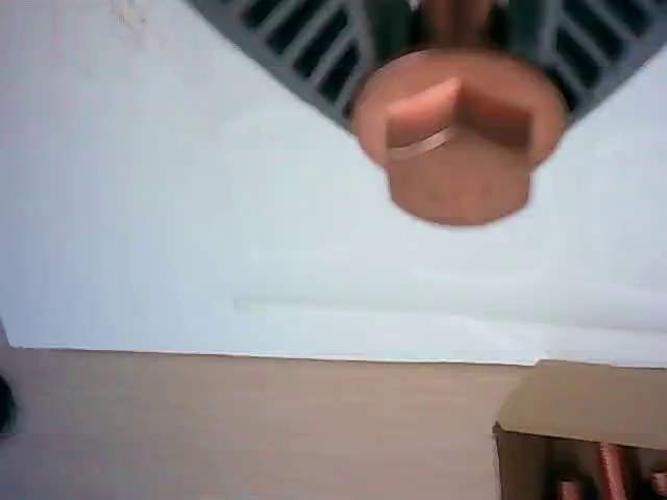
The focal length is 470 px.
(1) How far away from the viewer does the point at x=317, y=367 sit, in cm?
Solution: 28.6 cm
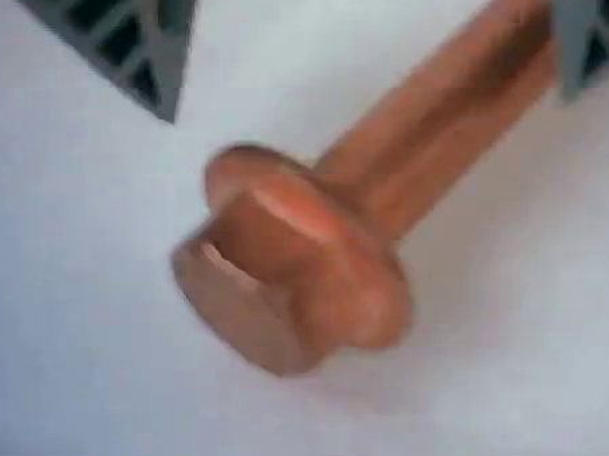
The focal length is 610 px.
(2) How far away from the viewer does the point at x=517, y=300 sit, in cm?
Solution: 15.9 cm
